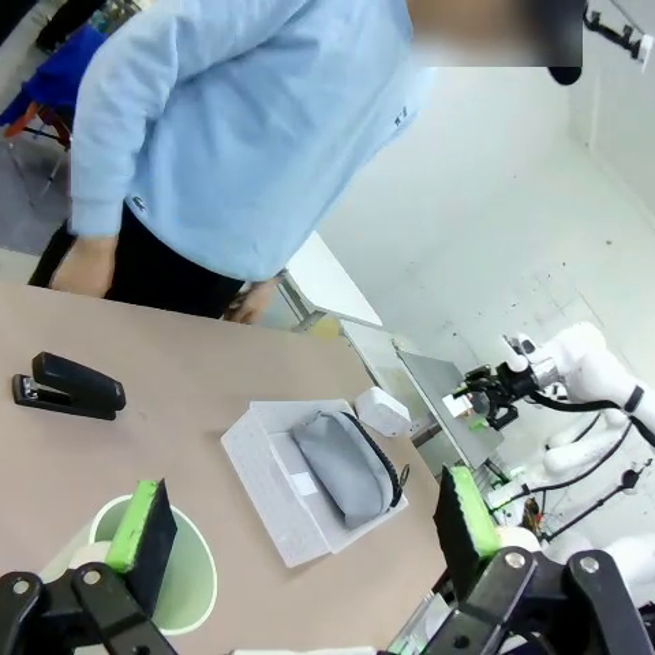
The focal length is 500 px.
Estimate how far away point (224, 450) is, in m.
0.63
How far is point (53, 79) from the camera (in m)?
1.72
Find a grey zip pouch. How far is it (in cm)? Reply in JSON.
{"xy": [339, 466], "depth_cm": 74.0}
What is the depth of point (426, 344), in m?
3.37
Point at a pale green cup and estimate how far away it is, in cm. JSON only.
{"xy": [188, 580], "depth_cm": 28.8}
